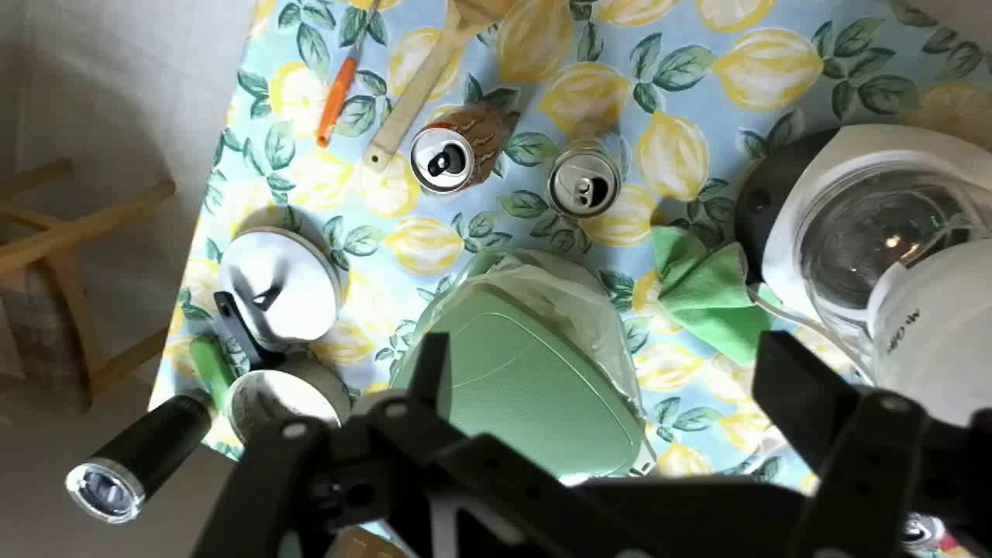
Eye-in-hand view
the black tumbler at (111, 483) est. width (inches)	3.3
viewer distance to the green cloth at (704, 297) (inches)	22.6
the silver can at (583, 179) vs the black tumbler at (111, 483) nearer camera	silver can
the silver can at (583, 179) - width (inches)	2.2
